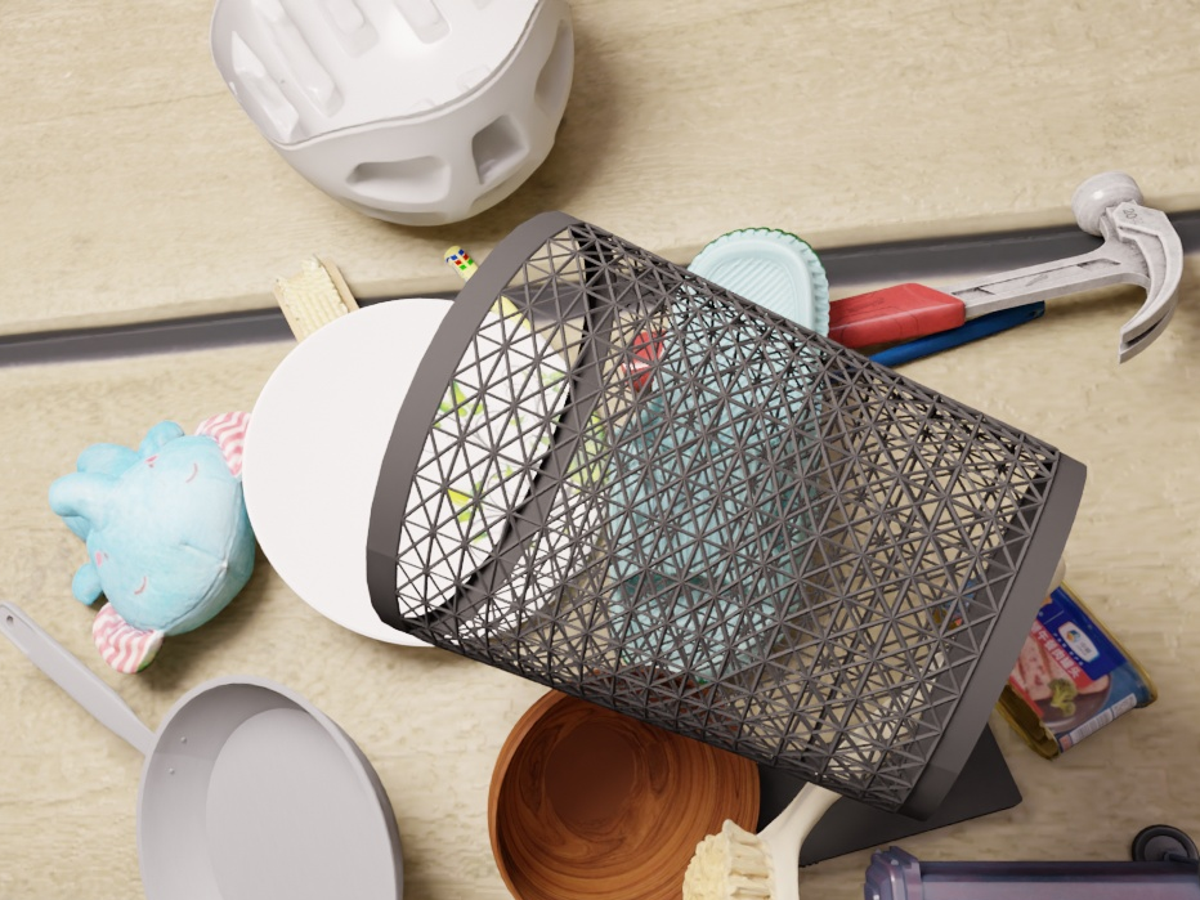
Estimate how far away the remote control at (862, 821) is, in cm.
63.2
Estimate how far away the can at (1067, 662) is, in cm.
61.7
